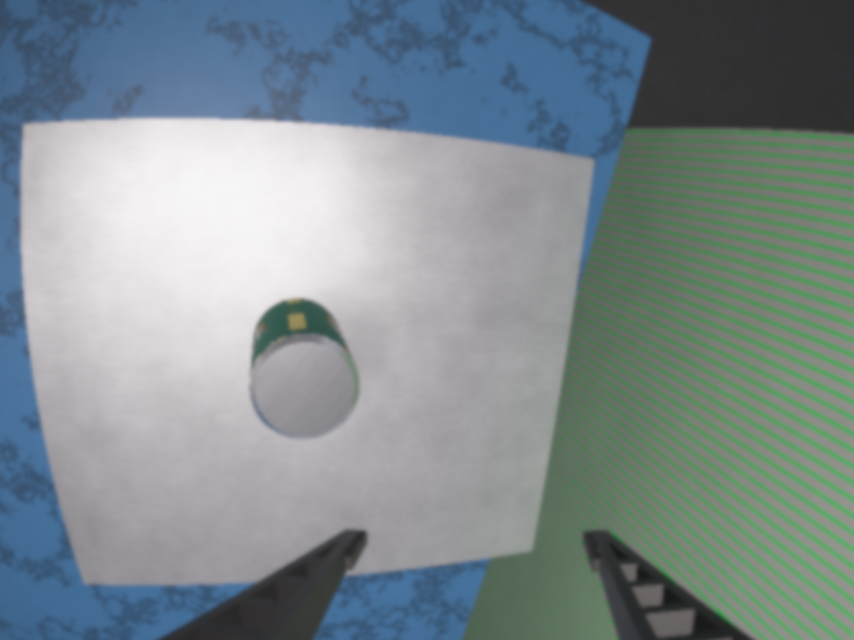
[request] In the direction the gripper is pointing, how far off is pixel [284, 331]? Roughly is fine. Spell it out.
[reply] Nineteen centimetres.
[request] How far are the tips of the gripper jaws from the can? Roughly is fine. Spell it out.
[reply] Twenty-two centimetres.
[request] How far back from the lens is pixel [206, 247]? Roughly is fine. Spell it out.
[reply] Thirty-nine centimetres.
